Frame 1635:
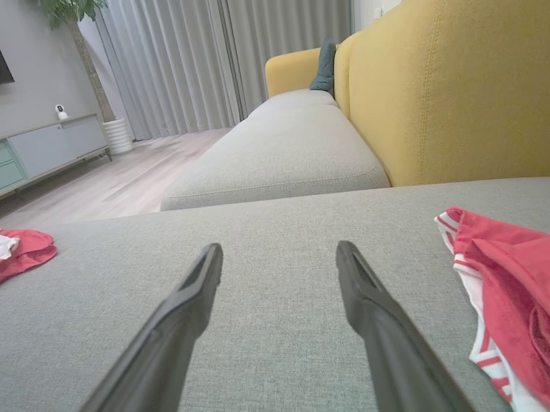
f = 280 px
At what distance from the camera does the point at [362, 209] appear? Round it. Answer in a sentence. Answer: Looking through the camera, the point at [362, 209] is about 14 inches away.
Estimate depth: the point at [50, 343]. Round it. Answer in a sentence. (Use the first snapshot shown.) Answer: The distance between the lens and the point at [50, 343] is 9 inches.
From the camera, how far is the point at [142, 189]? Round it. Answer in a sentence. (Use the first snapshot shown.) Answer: Relative to the camera, the point at [142, 189] sits at a depth of 75 inches.
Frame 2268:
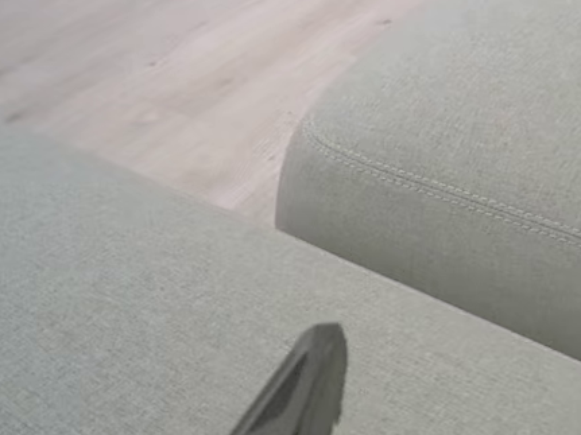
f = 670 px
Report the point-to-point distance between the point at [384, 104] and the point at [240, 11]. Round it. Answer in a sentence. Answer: The straight-line distance between the point at [384, 104] and the point at [240, 11] is 42 inches.
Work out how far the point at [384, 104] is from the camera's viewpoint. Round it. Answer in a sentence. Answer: The depth at the point at [384, 104] is 20 inches.
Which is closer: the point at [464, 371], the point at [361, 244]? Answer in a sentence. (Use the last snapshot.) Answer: For the point at [464, 371] versus the point at [361, 244], closer to the camera is the point at [464, 371].
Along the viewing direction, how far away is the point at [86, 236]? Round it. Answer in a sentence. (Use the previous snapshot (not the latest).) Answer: Along the camera's viewing axis, the point at [86, 236] is 18 inches out.
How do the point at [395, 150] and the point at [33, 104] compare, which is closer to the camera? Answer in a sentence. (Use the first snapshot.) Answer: Measured from the camera, the closer of the point at [395, 150] and the point at [33, 104] is the point at [395, 150].
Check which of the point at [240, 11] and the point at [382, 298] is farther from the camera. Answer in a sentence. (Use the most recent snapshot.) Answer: Comparing the point at [382, 298] and the point at [240, 11], the more distant object is the point at [240, 11].
